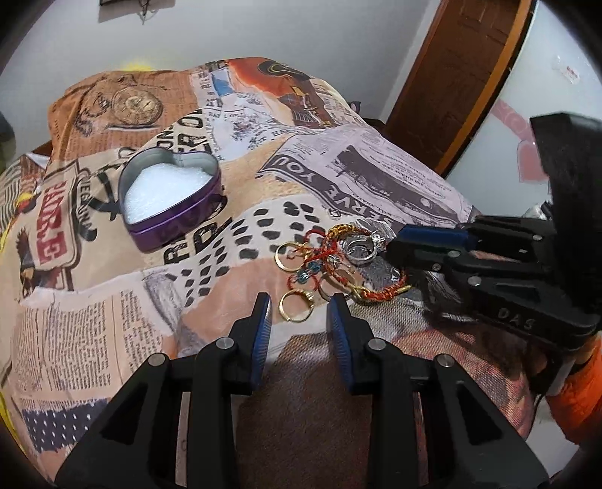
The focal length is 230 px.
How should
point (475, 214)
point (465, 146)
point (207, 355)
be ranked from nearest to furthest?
point (207, 355)
point (475, 214)
point (465, 146)

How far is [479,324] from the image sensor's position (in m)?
0.108

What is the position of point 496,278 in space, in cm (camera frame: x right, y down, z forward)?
(9.6, 1.8, 8.2)

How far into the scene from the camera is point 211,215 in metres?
0.194

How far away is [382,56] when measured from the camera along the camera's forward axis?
1.332 m

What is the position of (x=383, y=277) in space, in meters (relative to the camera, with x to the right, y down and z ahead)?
(0.052, 0.022, 0.141)

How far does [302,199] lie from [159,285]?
0.128m

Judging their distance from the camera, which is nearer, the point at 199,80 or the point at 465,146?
the point at 199,80

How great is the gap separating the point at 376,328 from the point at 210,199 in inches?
6.28

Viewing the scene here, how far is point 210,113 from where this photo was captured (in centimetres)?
29.9

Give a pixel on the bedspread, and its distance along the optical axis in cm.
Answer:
(112,320), 11.5 cm

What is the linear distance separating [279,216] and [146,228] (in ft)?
0.337

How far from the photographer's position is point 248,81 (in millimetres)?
515

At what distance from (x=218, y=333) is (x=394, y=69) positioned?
2.274m

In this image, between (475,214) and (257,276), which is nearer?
(257,276)

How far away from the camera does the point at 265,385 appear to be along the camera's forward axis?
0.087m

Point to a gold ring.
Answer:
(295, 307)

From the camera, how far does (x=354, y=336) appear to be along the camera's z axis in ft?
0.276

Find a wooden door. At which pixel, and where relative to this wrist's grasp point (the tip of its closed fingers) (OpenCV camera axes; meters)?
(451,75), offset (1.170, -1.333, 1.019)

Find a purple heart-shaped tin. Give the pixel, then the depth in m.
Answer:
(173, 198), 0.168 m

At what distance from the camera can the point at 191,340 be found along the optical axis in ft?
0.346
